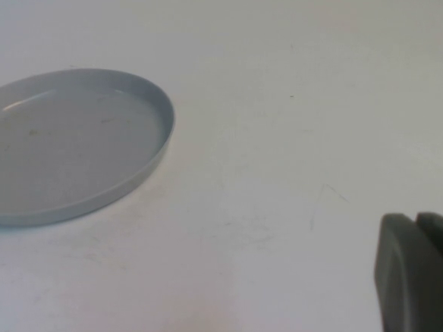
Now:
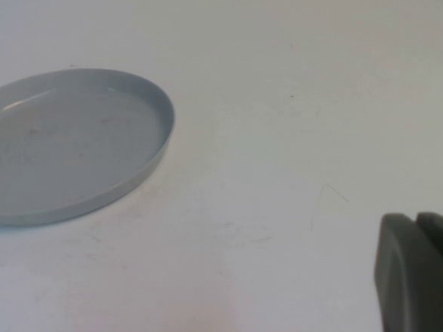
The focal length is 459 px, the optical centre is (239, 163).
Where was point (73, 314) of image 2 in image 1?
[74, 315]
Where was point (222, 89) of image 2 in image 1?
[222, 90]
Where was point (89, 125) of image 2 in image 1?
[89, 125]
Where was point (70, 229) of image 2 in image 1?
[70, 229]
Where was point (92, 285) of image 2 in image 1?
[92, 285]
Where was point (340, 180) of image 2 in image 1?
[340, 180]
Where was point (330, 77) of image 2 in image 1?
[329, 77]
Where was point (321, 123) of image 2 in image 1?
[321, 123]
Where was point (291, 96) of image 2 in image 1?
[291, 96]
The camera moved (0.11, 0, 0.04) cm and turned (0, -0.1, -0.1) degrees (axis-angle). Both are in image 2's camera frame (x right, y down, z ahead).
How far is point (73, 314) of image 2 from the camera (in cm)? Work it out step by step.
Match in image 1: (74, 315)
Lens distortion: small
With the camera's turn undone = (74, 315) rotated by (0, 0.1, 0.1) degrees = (75, 315)
Parallax in x = 75 - 73 = 2 px, too small to triangulate
Estimated depth: about 29.6 cm
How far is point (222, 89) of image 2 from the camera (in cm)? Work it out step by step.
Match in image 1: (222, 90)
Lens distortion: small
With the camera's turn undone = (222, 90) rotated by (0, 0.1, 0.1) degrees = (223, 90)
Parallax in x = 223 - 222 = 1 px, too small to triangulate
Estimated depth: about 50.2 cm
